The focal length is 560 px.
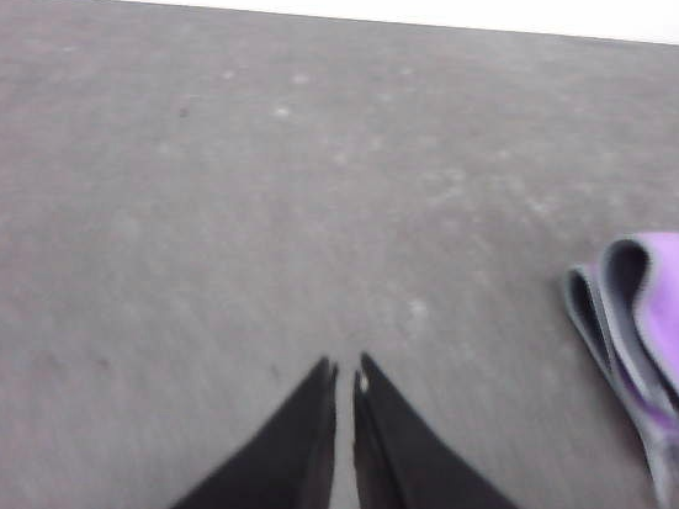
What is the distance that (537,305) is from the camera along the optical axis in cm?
30.9

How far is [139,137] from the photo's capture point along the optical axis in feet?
1.336

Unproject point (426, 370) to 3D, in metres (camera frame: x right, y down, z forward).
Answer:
(0.041, 0.055, 0.265)

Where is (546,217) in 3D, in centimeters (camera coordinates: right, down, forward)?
(14.1, -2.5, 38.0)

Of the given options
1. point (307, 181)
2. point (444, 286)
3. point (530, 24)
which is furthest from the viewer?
point (530, 24)

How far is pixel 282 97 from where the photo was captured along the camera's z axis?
19.23 inches

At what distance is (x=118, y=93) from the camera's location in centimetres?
46.0

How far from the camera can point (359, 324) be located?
283 millimetres

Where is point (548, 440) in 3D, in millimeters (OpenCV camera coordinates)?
(89, 79, 241)

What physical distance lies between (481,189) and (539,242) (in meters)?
0.065

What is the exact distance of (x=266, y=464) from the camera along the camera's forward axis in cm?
8.3

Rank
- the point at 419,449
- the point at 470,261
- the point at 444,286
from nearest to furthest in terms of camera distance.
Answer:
1. the point at 419,449
2. the point at 444,286
3. the point at 470,261

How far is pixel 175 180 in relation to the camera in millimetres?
369

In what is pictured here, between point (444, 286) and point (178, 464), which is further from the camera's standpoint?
point (444, 286)

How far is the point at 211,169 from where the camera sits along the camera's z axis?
38.4 centimetres

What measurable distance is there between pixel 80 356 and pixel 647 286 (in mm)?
267

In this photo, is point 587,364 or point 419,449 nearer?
point 419,449

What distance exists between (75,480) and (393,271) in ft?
0.603

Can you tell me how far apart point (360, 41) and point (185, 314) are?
0.457 m

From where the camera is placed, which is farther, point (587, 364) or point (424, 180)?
point (424, 180)

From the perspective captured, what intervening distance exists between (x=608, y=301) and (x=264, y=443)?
9.51 inches

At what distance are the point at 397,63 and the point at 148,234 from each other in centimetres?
36.9

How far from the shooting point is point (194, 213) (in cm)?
34.2
